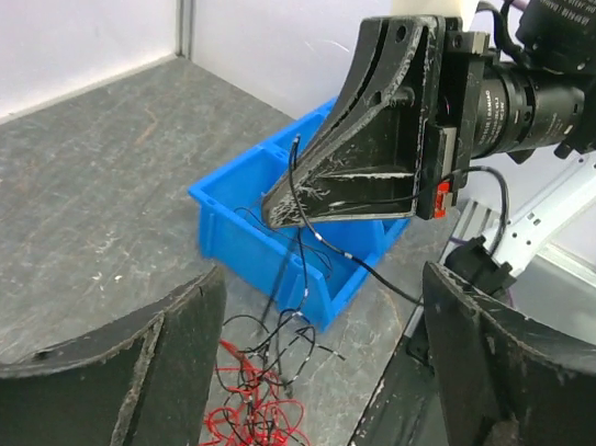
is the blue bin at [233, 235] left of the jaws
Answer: yes
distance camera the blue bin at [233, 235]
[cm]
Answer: Looks like 54.9cm.
